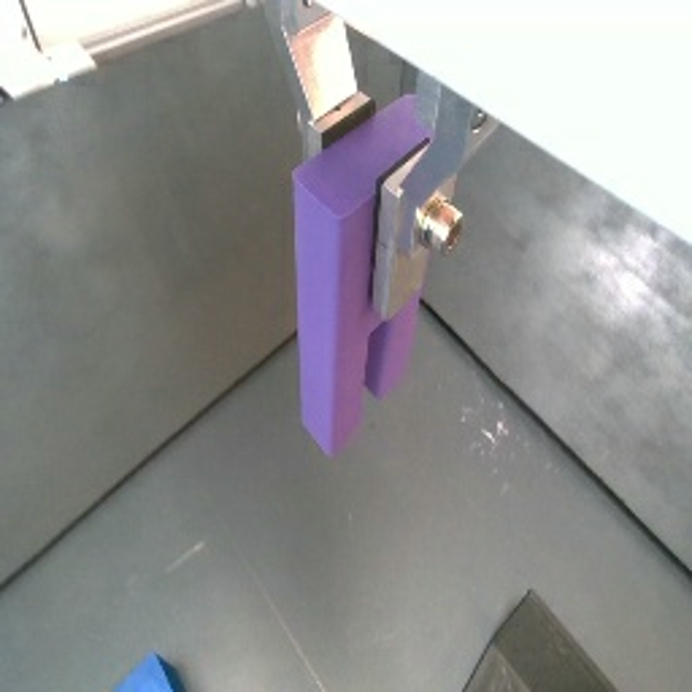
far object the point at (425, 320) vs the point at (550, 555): the point at (425, 320)
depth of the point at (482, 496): 35.0 centimetres
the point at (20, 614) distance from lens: 28.4 centimetres
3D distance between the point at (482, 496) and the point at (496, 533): 2.4 centimetres
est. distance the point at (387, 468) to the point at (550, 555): 13.6 centimetres
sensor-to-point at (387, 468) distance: 35.5 centimetres
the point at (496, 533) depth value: 33.6 centimetres
